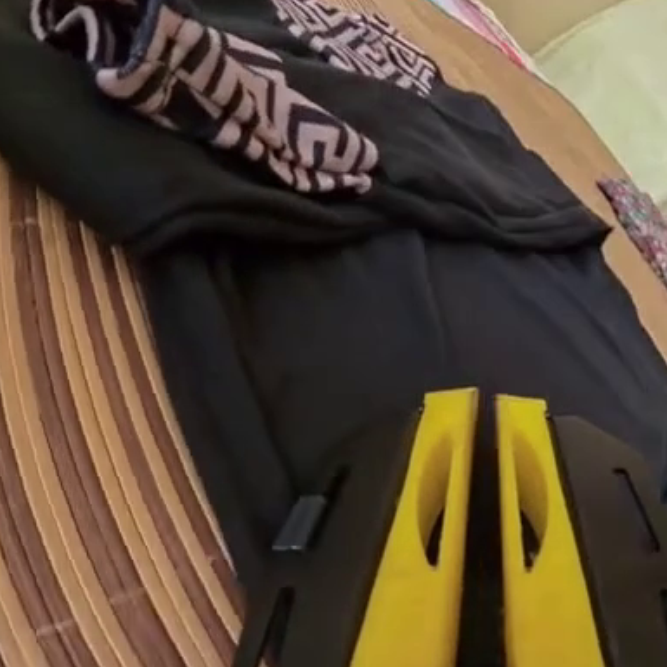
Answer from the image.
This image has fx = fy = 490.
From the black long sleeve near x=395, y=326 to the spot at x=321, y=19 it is 294 millimeters.
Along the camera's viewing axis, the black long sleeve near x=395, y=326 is 207 millimeters out.
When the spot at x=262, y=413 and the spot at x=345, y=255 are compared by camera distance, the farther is the spot at x=345, y=255.
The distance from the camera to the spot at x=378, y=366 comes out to 191 millimeters.
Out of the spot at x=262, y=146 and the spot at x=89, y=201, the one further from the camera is the spot at x=262, y=146.
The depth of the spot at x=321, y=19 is 361 millimeters.
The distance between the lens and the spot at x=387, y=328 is 204 millimeters.
